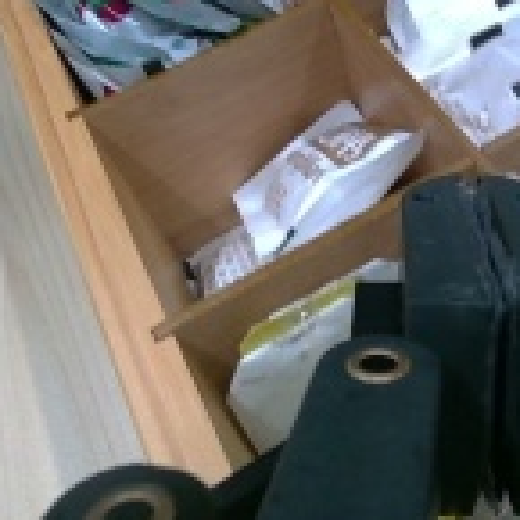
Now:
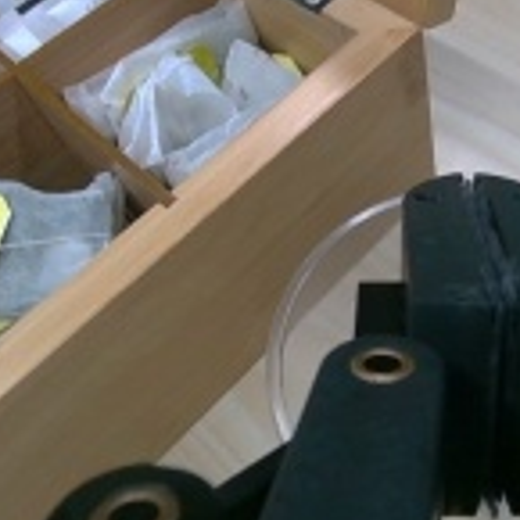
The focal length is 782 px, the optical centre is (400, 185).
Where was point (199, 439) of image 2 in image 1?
out of view
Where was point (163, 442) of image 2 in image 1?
out of view
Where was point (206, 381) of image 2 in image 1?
out of view
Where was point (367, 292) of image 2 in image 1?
on the gripper
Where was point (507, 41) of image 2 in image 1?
out of view
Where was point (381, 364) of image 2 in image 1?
on the gripper
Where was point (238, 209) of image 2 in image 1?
out of view
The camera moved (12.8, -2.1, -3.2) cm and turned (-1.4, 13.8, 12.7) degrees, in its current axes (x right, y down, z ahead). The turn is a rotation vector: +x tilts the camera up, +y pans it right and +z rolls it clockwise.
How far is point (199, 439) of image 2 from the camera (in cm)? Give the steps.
Same point in image 1: out of view, so can't triangulate
Depth by eye ≈ 22.8 cm
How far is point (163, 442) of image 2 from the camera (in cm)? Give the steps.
Same point in image 1: out of view, so can't triangulate
Depth by eye ≈ 22.1 cm
